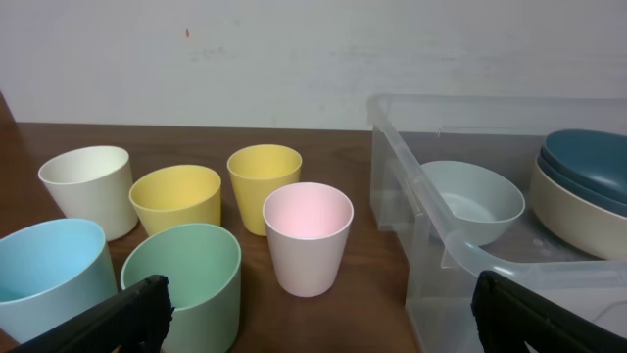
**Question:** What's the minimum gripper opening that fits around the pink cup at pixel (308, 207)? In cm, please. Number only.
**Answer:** 6.4

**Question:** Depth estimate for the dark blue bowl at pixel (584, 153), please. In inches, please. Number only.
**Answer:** 13.0

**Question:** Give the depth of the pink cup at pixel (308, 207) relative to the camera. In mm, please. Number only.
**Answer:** 304

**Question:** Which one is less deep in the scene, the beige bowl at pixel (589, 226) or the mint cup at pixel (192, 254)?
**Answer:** mint cup

